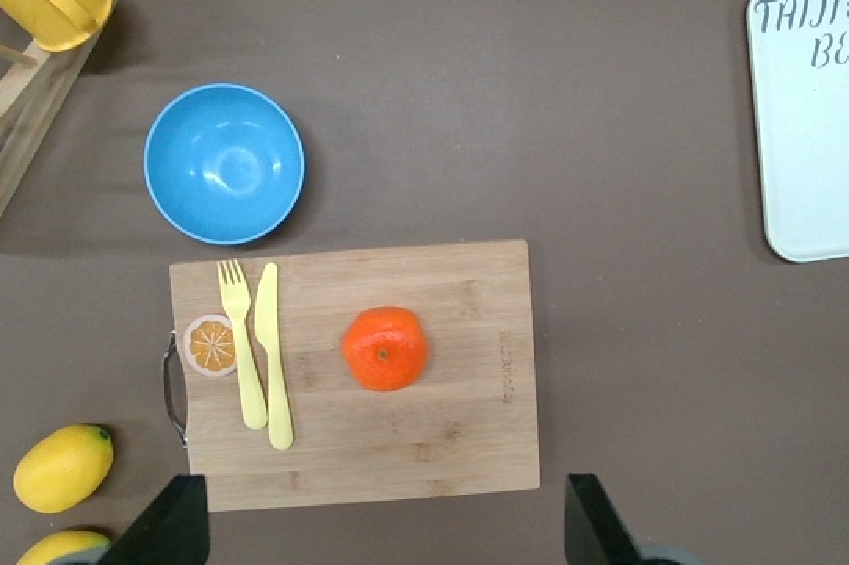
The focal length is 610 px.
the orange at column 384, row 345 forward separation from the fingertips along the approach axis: 33 centimetres
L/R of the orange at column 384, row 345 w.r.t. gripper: Left
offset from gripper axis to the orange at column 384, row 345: Left: 2 centimetres and down: 4 centimetres
